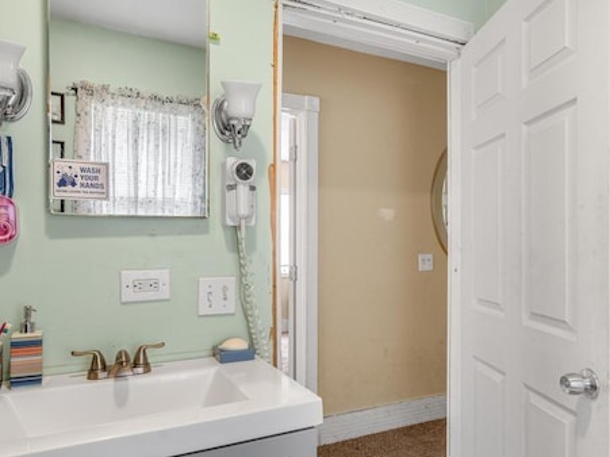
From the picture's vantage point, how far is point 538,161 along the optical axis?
48.6 inches

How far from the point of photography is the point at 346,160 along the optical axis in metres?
2.68

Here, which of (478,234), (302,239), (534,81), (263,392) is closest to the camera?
(263,392)

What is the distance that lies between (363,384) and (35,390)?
2.00m

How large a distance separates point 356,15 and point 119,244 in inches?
45.6

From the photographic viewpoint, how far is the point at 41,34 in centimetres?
122

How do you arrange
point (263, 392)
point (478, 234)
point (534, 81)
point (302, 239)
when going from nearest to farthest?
point (263, 392), point (534, 81), point (478, 234), point (302, 239)

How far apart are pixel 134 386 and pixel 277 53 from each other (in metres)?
1.13

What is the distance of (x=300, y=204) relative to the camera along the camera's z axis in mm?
2566

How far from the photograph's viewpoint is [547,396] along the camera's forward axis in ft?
3.85

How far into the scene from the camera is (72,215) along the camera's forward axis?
1232 mm

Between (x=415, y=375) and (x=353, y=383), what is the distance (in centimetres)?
48

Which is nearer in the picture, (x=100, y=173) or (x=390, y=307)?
(x=100, y=173)

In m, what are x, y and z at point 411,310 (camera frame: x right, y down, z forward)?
(0.72, 0.55, 2.84)

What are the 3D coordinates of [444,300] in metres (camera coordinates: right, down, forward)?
(0.97, 0.51, 2.94)

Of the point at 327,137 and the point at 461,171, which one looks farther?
the point at 327,137

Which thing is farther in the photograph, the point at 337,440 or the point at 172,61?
the point at 337,440

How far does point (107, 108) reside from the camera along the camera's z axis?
1288 mm

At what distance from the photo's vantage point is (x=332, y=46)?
8.69 ft

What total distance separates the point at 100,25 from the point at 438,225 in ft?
7.57

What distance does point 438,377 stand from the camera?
2.92 meters

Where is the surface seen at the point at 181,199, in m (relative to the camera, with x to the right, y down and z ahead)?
(-0.38, -0.09, 1.35)

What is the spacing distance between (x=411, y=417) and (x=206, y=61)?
2.50 metres
